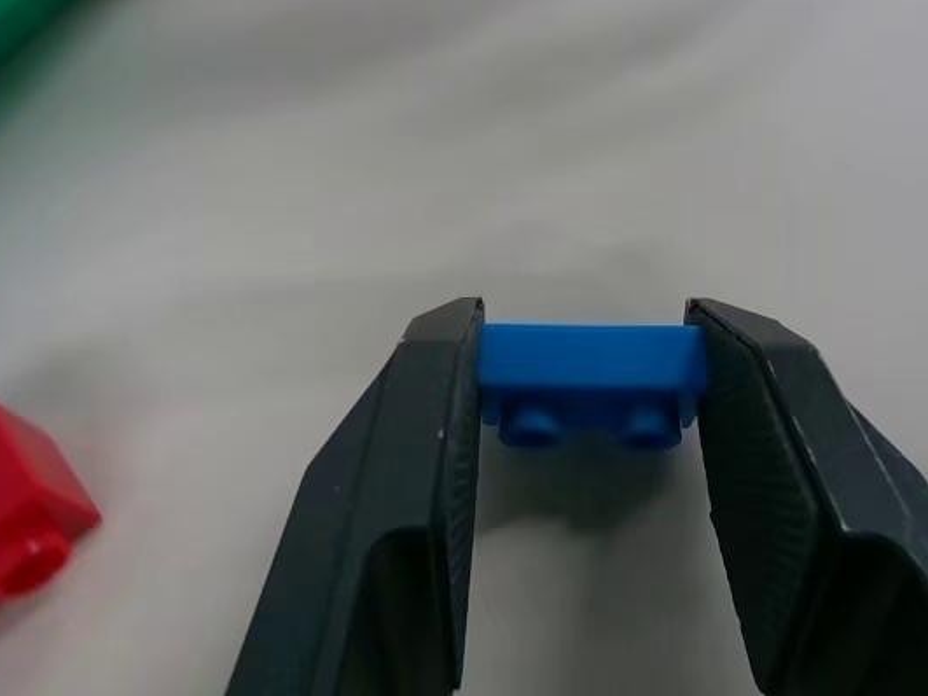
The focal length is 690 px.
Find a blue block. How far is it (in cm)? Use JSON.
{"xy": [591, 371], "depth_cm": 9.6}
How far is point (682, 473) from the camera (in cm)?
9.4
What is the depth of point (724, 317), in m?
0.096
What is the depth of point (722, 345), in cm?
9.1
